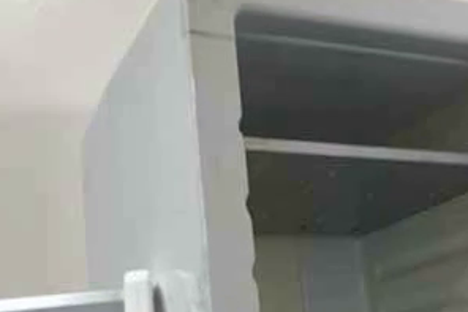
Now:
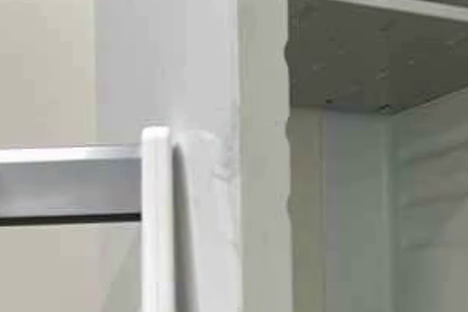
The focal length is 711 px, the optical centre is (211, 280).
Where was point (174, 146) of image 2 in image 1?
[154, 286]
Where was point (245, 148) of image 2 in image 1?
[216, 290]
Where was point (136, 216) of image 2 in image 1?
out of view
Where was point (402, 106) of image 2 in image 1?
[372, 229]
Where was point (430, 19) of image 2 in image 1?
[380, 161]
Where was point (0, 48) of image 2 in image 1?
out of view
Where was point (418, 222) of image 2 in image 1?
out of view
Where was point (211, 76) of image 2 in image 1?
[182, 226]
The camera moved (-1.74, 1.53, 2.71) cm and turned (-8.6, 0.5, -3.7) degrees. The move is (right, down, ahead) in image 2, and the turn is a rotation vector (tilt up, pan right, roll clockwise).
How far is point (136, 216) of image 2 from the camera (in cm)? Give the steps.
In image 1: out of view, so can't triangulate
Depth by eye ≈ 45.7 cm
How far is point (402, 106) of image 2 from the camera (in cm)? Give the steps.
In image 1: (372, 229)
Lens distortion: small
With the camera's turn undone = (372, 229) rotated by (8.6, -0.5, 3.7) degrees = (375, 131)
Disparity in x = 375 - 402 = -27 px
Pixels from centre = 375 - 211 = 164 px
Depth = (focal length * move right - pixels from centre * move ahead) / disparity = (711 * (-1.74) - 164 * 2.71) / (-27) = (-1237.14 - 444.44) / (-27) = -1681.58 / (-27) = 62.3 cm
